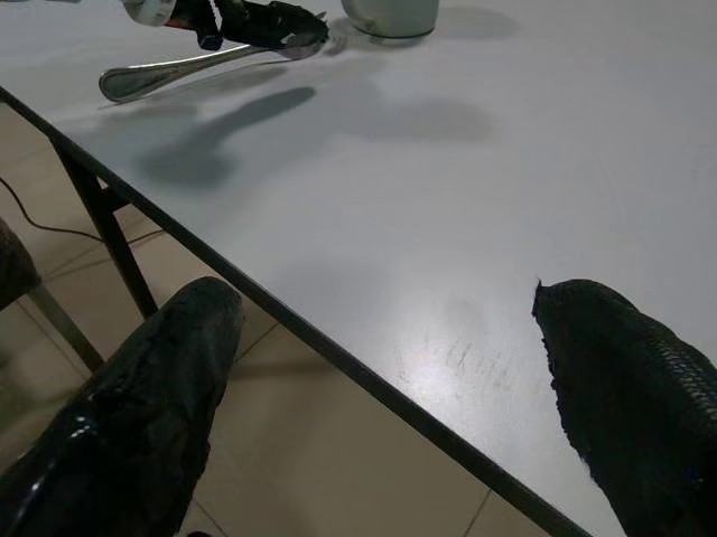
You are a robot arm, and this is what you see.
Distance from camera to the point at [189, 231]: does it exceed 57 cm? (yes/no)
no
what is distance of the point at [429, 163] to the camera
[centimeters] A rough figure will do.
27 cm
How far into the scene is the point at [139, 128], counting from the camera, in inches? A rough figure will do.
12 in
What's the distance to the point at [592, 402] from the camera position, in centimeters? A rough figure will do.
8 cm
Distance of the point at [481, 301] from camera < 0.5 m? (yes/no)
yes
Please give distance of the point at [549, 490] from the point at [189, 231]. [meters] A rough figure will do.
0.20 m
